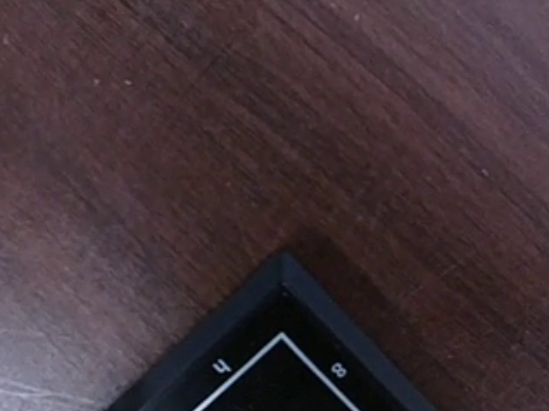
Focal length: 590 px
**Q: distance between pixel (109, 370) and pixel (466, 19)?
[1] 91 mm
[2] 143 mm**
[2] 143 mm

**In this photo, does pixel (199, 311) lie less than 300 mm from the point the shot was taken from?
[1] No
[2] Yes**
[2] Yes

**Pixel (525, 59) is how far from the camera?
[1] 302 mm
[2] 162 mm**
[2] 162 mm

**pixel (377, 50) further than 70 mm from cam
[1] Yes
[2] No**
[1] Yes

